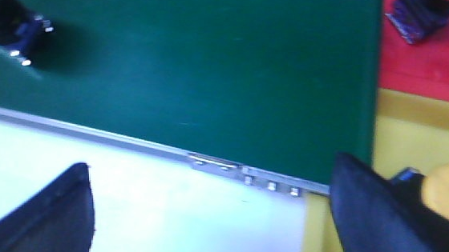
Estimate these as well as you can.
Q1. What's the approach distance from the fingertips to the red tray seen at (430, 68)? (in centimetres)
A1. 21.5 cm

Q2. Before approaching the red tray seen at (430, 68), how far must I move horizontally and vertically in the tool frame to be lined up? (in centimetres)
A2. right 17.9 cm; down 3.5 cm

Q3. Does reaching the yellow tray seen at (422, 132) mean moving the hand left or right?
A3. right

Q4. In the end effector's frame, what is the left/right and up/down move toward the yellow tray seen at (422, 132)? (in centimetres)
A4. right 16.4 cm; down 7.7 cm

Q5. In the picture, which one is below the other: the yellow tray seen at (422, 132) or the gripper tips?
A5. the gripper tips

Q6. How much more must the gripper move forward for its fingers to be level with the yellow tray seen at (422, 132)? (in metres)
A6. 0.183 m

